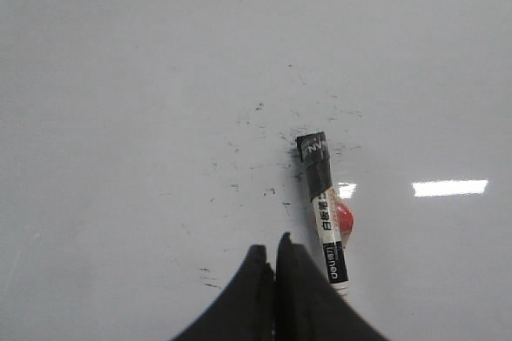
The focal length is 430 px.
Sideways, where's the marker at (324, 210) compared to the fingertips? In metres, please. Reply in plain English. The side-to-side move that centers the gripper on the marker at (324, 210) is 0.035 m to the right.
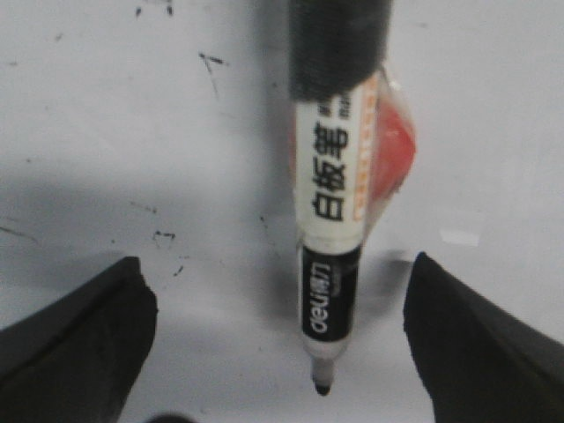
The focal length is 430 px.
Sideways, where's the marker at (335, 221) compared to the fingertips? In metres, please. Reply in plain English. The side-to-side move that centers the gripper on the marker at (335, 221) is 0.011 m to the right.
